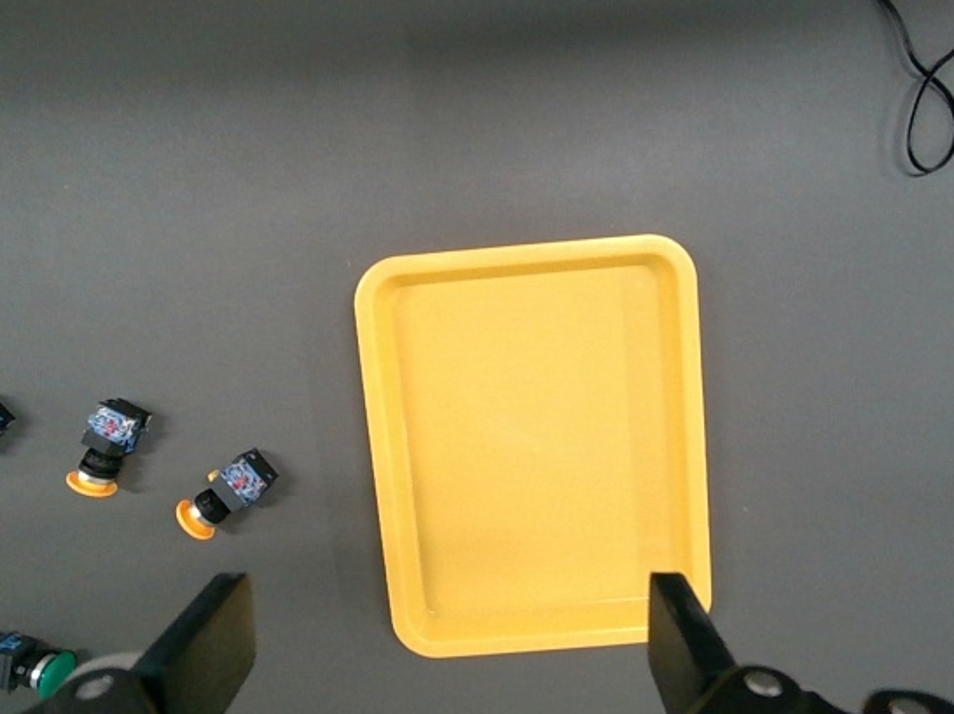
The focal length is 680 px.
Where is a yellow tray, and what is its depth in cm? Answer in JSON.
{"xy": [533, 372], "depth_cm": 56.2}
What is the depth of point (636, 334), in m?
0.557
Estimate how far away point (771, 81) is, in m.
0.531
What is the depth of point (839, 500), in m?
0.573
